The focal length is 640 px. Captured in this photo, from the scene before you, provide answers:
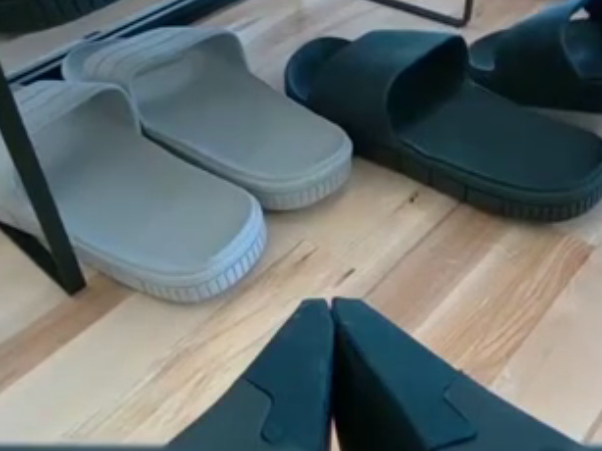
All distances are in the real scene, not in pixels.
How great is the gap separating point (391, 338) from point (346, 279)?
0.269 meters

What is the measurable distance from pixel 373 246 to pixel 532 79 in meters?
0.158

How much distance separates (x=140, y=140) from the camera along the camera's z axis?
0.414 metres

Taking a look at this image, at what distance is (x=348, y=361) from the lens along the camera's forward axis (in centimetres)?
8.4

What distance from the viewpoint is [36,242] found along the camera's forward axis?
0.381 metres

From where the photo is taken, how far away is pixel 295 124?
422 millimetres

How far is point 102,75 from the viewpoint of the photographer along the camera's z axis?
1.504ft

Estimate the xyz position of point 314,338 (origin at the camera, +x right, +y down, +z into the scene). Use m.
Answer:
(0.002, 0.015, 0.086)

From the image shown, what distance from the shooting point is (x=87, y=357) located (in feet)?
1.052

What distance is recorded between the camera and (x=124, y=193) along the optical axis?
375 mm

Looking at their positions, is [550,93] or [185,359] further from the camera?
[550,93]

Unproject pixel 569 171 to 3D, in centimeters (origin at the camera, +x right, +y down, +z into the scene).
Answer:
(15.6, -3.1, 37.5)

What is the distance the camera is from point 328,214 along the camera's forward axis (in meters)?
0.394

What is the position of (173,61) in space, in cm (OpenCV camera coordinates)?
(-9.6, -12.2, 47.0)

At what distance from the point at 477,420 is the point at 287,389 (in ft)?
0.066

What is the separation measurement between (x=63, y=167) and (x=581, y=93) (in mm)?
321

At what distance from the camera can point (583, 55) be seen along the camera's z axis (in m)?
0.394

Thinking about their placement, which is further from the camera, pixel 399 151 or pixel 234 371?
pixel 399 151

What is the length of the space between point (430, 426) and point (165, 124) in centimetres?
39.2

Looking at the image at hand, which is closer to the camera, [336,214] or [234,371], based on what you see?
[234,371]

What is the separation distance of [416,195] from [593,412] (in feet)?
0.540

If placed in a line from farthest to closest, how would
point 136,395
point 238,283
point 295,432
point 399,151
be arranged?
point 399,151 > point 238,283 > point 136,395 > point 295,432

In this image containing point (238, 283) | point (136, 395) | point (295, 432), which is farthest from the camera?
point (238, 283)
